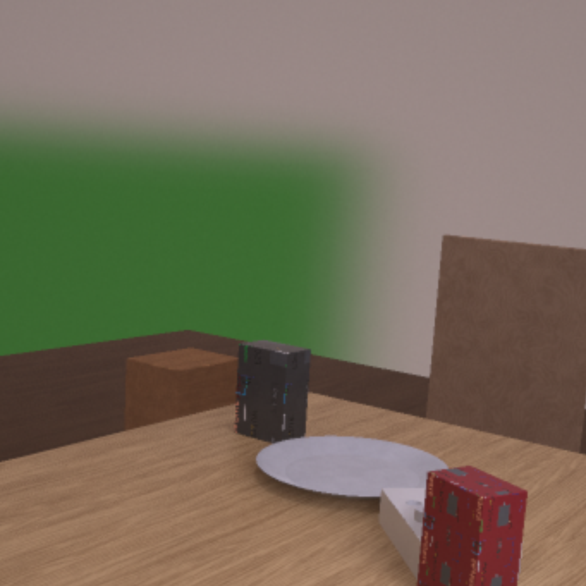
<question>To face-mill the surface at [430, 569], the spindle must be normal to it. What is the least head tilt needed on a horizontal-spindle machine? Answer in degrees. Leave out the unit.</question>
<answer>0</answer>
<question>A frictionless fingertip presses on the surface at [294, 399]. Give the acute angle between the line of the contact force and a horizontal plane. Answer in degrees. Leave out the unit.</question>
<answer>0</answer>
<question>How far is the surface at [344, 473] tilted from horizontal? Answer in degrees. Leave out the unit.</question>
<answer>0</answer>
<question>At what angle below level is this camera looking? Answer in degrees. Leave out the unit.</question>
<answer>7</answer>
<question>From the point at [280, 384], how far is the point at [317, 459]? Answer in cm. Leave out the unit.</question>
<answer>11.8</answer>
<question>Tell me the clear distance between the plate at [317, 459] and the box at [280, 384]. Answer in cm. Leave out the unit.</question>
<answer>3.0</answer>
